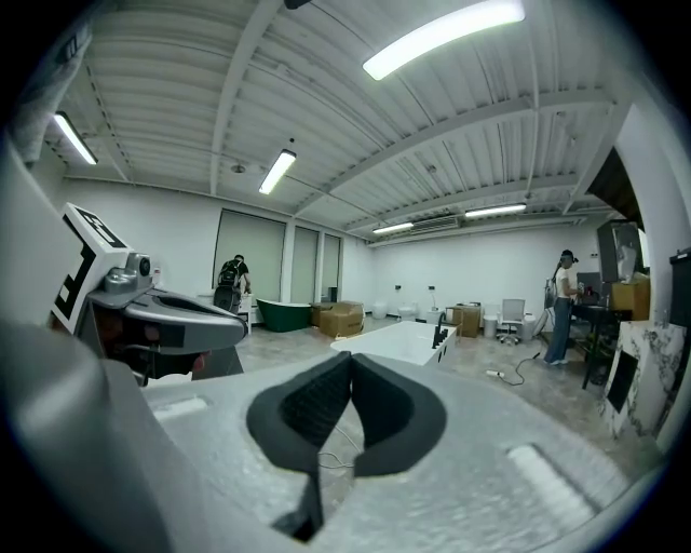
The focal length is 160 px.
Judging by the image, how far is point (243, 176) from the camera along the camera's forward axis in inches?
96.40

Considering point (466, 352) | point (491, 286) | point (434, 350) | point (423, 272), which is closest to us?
point (434, 350)

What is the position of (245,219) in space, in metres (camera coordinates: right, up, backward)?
(-2.430, 1.198, -3.367)

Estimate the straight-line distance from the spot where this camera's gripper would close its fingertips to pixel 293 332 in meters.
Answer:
3.663

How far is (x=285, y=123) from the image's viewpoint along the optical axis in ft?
4.881

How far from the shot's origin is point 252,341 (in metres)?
2.489

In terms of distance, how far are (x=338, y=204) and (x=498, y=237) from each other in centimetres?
411.6

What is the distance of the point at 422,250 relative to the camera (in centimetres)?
485.1

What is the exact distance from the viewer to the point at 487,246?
11.450 ft

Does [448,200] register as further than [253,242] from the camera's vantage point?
No

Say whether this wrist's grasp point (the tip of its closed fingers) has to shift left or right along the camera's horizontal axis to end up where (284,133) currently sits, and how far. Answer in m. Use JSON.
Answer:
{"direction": "left", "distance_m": 0.821}

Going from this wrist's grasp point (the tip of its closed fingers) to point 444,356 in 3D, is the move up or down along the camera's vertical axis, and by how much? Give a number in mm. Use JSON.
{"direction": "down", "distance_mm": 819}

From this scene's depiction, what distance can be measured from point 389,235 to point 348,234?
142.8cm

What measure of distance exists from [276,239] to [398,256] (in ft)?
12.609

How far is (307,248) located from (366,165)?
2941 mm

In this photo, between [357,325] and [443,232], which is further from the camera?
[443,232]

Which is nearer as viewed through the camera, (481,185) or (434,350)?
(434,350)

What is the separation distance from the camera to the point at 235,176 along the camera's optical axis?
2.413 m

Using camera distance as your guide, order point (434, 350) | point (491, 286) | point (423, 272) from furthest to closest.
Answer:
point (423, 272), point (491, 286), point (434, 350)

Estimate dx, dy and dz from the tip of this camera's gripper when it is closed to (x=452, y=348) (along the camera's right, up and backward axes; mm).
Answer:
(1307, -922, -1658)

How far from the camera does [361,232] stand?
17.884 feet

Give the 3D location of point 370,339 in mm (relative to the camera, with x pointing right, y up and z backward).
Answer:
(224, -730, -1666)

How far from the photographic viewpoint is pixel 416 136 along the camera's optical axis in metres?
1.586

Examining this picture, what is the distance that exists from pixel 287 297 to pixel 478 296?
4.915m

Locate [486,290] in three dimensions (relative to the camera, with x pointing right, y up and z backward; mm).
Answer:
(3464, -480, -3457)

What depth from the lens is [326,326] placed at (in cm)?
333.5

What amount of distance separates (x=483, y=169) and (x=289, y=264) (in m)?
4.476
